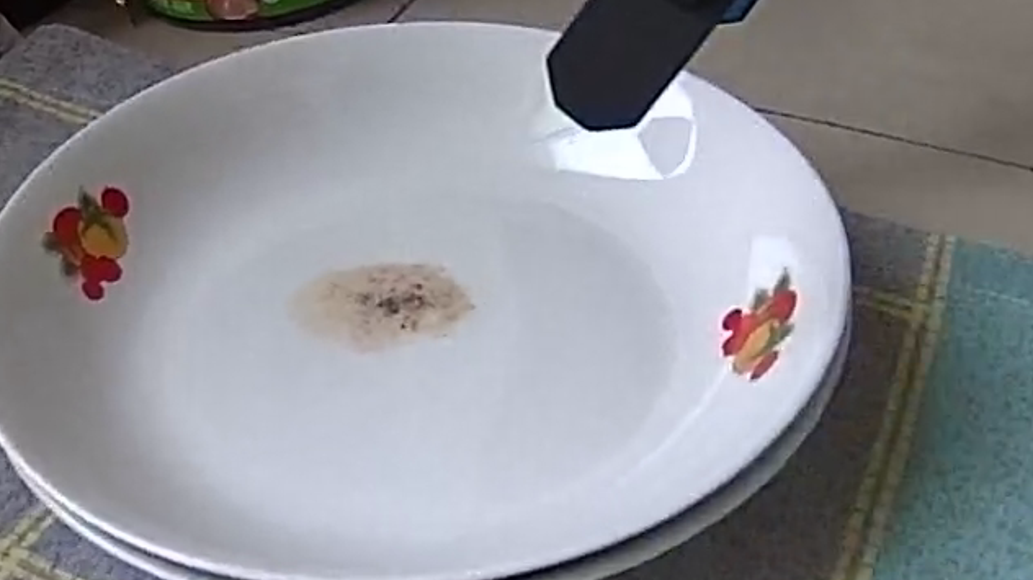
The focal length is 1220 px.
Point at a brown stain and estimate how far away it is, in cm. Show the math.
Position in the image: (391, 301)
Edge pixels: (300, 321), (465, 290)
Apparent size = sqrt((465 - 300)**2 + (321 - 290)**2) = 168 px
Real size ~ 3.8 cm
Depth = focal length * real size / apparent size = 1220 * 3.8 / 168 = 27.6 cm
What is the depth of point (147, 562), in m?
0.190
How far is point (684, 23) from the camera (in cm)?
18.5
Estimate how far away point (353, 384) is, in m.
0.257
